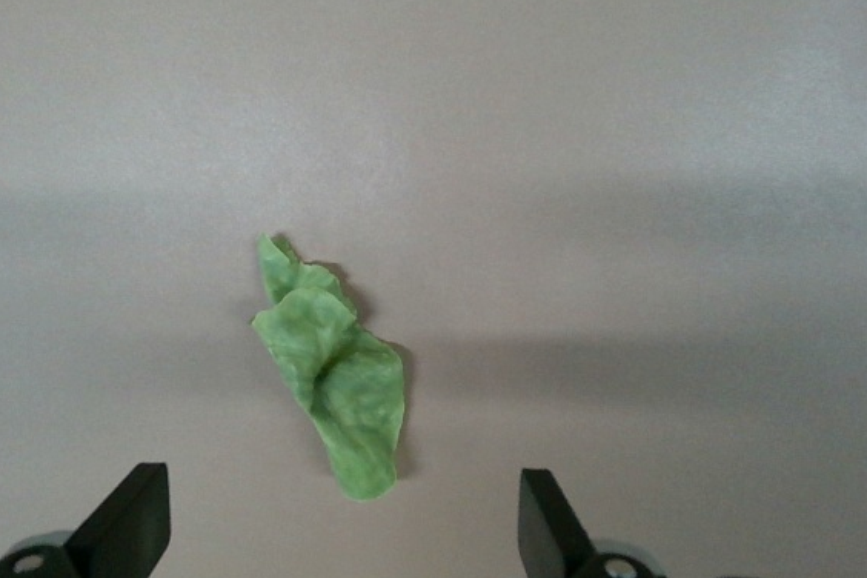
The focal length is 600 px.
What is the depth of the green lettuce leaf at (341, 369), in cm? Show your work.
Actual size ~ 13.9 cm
Edges: (270, 238), (394, 467)
Size in the image = sqrt((394 - 270)**2 + (467 - 238)**2) = 260 px
Depth = focal length * actual size / size in the image = 600 * 13.9 / 260 = 32.1 cm
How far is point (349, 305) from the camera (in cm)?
32.1
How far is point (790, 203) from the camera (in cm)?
29.0
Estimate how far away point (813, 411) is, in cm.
30.3
